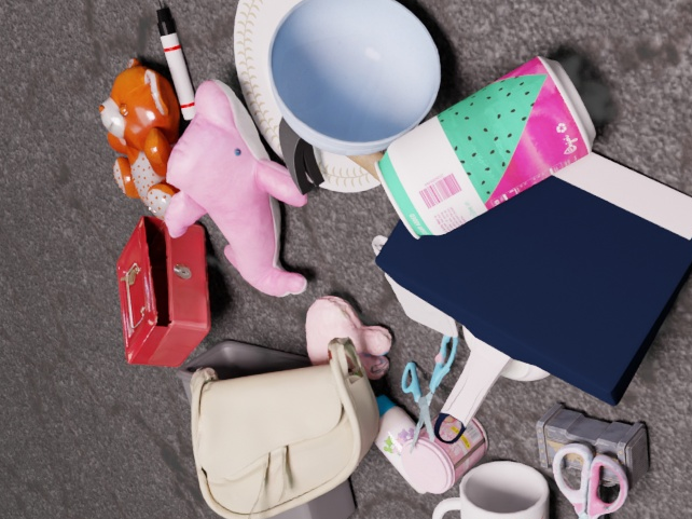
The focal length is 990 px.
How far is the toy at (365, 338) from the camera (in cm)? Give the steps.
Endpoints: (306, 337), (392, 337)
Real span ~ 9.8 cm
Span in the image = 392 - 306 = 86 px
Depth = focal length * real span / span in the image = 990 * 9.8 / 86 = 112.8 cm
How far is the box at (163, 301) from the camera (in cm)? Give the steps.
Endpoints: (156, 217), (165, 366)
Real span ~ 18.6 cm
Span in the image = sqrt((165 - 156)**2 + (366 - 217)**2) = 149 px
Depth = focal length * real span / span in the image = 990 * 18.6 / 149 = 123.6 cm
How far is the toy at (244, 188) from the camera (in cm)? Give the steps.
Endpoints: (188, 126), (302, 293)
Real span ~ 22.2 cm
Span in the image = sqrt((302 - 188)**2 + (293 - 126)**2) = 202 px
Depth = focal length * real span / span in the image = 990 * 22.2 / 202 = 108.8 cm
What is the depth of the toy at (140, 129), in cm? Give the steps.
Endpoints: (130, 63), (164, 215)
Real span ~ 18.3 cm
Span in the image = sqrt((164 - 130)**2 + (215 - 63)**2) = 156 px
Depth = focal length * real span / span in the image = 990 * 18.3 / 156 = 116.1 cm
